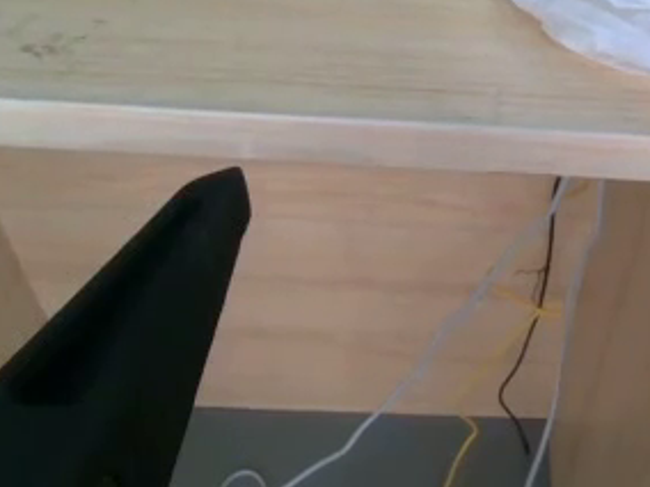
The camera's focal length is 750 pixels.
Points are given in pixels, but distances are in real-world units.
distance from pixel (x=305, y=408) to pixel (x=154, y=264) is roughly 1.15 meters
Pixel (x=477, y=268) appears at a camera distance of 0.94 meters.
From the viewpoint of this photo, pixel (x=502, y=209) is 0.87 meters away.
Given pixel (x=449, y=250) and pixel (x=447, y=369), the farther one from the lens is pixel (x=447, y=369).
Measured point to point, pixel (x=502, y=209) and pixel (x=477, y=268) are 0.11 meters apart.
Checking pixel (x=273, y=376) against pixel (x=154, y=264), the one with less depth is pixel (x=154, y=264).
